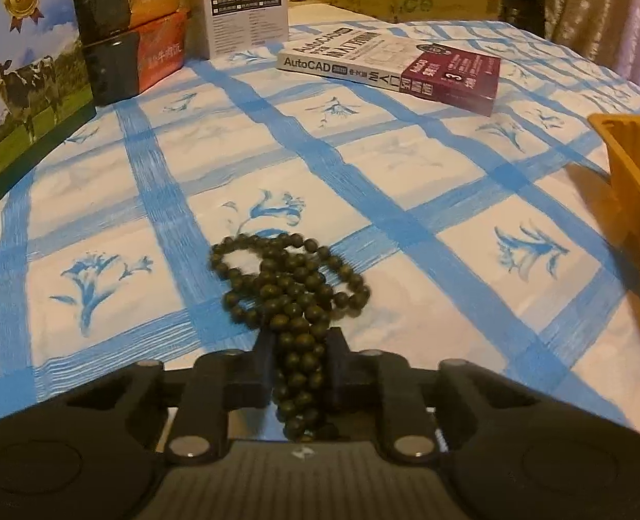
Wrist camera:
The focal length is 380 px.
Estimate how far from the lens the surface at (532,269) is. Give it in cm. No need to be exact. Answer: Roughly 20 cm
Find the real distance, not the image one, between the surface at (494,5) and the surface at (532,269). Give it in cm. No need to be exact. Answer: Roughly 93 cm
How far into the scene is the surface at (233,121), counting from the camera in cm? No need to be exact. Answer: Roughly 32 cm
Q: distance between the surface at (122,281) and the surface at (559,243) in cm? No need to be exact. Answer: Roughly 27 cm
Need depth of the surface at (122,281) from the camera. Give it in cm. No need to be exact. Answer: Roughly 19 cm
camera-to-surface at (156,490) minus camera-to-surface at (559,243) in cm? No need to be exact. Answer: Roughly -17 cm
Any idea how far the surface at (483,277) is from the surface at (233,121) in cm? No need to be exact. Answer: Roughly 24 cm
